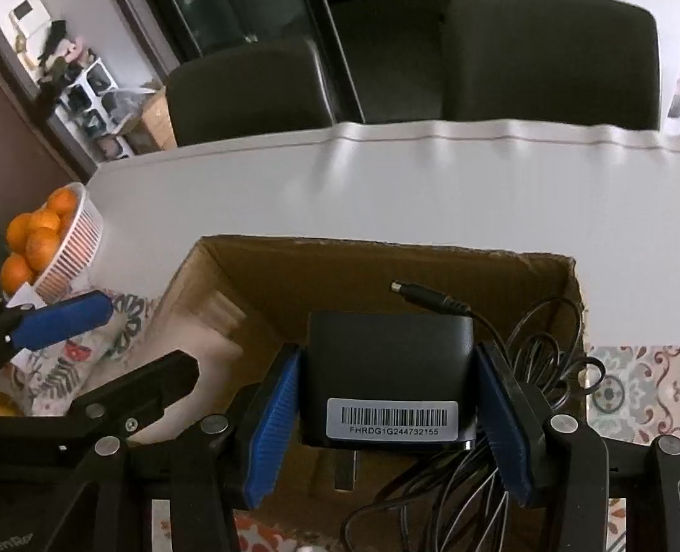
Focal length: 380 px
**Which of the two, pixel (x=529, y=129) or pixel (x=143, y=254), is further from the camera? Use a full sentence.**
When pixel (x=529, y=129) and pixel (x=143, y=254) are compared by camera distance, the farther is pixel (x=143, y=254).

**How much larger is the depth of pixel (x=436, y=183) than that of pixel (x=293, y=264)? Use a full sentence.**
Subtracting the depth of pixel (x=293, y=264) from that of pixel (x=436, y=183) gives 0.186 meters.

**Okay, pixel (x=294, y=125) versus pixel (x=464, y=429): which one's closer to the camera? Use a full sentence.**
Of pixel (x=294, y=125) and pixel (x=464, y=429), the one in front from the camera's view is pixel (x=464, y=429).

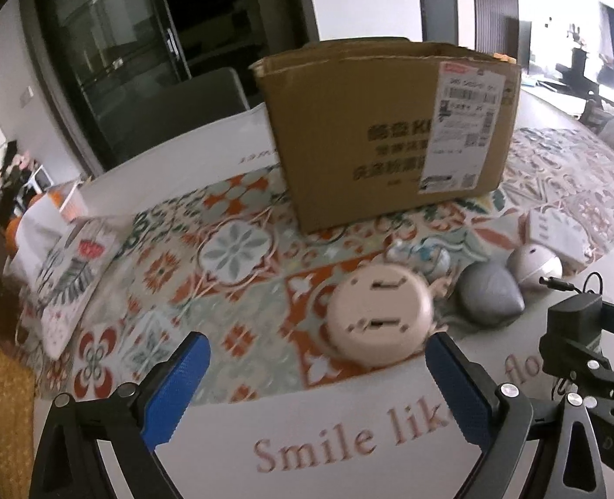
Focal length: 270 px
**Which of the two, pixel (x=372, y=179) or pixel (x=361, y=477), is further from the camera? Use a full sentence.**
When pixel (x=372, y=179) and pixel (x=361, y=477) are compared by camera distance, the farther is pixel (x=372, y=179).

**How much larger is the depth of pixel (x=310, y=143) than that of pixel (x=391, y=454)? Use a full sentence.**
Subtracting the depth of pixel (x=391, y=454) from that of pixel (x=310, y=143) gives 0.055 meters.

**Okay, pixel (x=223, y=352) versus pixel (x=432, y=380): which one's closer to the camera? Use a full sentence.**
Of pixel (x=223, y=352) and pixel (x=432, y=380), the one in front from the camera's view is pixel (x=432, y=380).

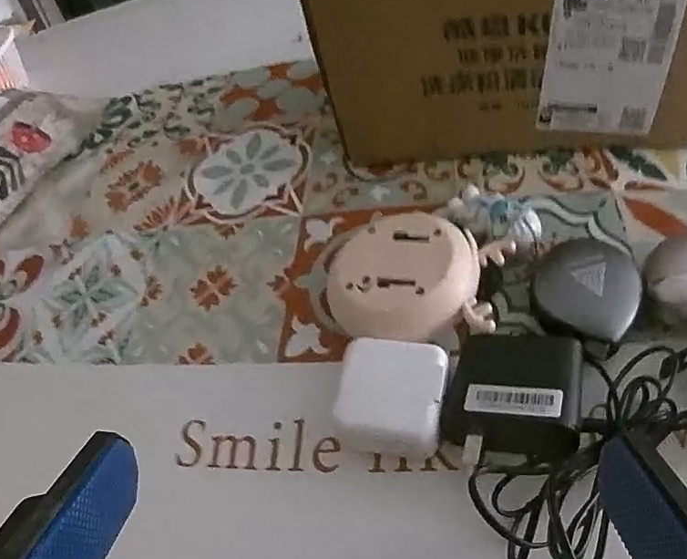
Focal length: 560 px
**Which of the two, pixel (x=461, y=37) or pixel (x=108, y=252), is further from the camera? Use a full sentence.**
When pixel (x=461, y=37) and pixel (x=108, y=252) are compared by camera distance, the farther is pixel (x=108, y=252).

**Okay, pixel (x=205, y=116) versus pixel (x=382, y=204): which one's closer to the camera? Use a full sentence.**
Of pixel (x=205, y=116) and pixel (x=382, y=204), the one in front from the camera's view is pixel (x=382, y=204).

